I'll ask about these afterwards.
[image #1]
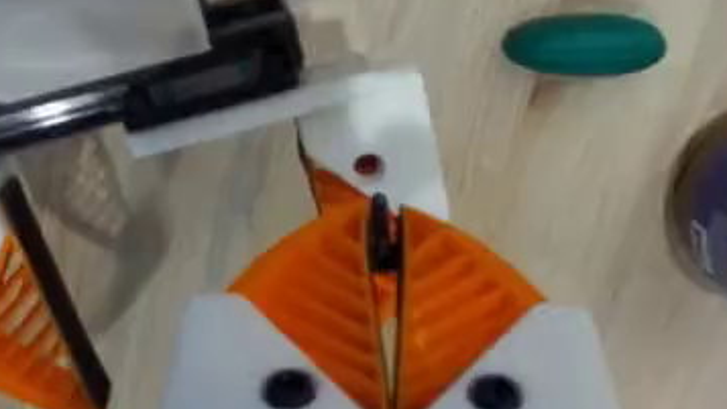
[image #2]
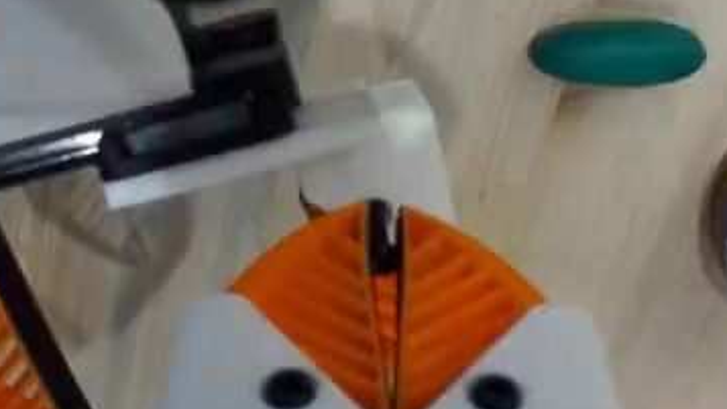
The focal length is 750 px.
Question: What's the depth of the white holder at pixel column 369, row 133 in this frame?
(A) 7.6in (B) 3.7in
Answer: (A) 7.6in

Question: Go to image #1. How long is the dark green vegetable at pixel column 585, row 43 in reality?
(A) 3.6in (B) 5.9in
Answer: (A) 3.6in

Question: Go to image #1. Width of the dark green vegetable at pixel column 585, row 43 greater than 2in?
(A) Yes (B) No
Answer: (B) No

